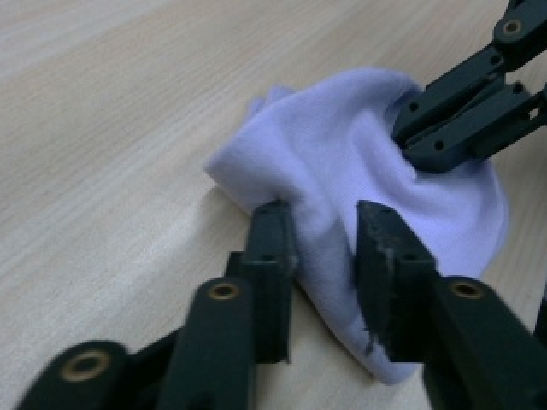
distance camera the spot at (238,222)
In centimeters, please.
12.0
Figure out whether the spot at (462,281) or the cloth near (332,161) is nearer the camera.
spot at (462,281)
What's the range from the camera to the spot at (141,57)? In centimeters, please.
14.2
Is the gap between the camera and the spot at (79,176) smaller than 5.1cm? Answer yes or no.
No.
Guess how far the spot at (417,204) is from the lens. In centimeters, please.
11.6
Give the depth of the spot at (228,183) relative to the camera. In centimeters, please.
9.3
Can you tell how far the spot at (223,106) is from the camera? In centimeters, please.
14.1
